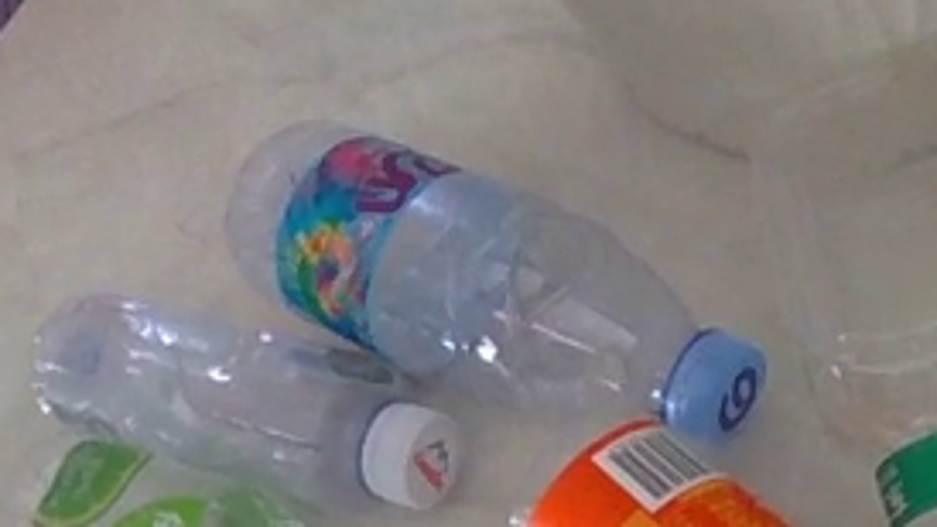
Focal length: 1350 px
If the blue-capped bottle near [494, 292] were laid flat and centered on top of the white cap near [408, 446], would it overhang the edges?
yes
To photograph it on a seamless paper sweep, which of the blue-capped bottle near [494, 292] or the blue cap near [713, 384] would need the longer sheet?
the blue-capped bottle
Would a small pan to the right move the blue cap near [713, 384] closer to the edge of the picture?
no
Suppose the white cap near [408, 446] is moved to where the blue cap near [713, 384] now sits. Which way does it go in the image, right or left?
right
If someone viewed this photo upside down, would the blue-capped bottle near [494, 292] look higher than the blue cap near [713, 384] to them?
no
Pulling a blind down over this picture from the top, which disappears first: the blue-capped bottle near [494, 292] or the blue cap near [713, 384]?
the blue-capped bottle
